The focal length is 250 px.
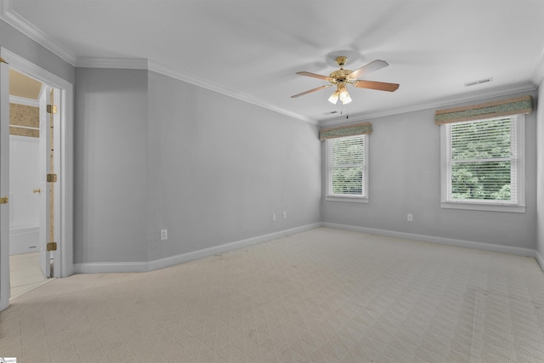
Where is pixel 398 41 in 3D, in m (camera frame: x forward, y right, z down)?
(2.59, 1.29, -1.44)

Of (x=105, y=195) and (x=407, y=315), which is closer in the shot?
(x=407, y=315)

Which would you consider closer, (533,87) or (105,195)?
(105,195)

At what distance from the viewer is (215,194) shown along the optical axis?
384 centimetres

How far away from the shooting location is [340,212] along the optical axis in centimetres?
579

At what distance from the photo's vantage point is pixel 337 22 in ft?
7.55

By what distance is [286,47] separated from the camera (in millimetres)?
2727

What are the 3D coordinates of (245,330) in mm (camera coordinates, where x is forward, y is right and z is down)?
(1866, -198, 1101)

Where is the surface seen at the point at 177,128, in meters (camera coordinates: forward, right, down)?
(3.38, -1.27, -0.71)

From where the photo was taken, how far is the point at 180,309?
2166 mm

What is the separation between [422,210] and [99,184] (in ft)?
17.0

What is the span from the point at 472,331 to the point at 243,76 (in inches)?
141

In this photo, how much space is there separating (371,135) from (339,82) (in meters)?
2.64

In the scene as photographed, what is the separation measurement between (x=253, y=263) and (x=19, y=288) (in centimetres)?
249

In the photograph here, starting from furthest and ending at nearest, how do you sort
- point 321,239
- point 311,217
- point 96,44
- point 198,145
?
point 311,217 → point 321,239 → point 198,145 → point 96,44

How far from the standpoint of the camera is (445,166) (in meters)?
4.46

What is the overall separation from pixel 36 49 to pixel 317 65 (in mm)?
2968

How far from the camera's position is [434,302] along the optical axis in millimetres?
2295

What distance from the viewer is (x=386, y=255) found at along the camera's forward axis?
375 cm

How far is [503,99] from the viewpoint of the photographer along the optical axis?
12.9 ft

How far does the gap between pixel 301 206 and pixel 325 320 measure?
362 cm

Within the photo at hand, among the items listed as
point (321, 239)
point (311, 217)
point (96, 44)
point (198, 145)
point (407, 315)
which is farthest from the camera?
point (311, 217)

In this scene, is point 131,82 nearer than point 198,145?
Yes
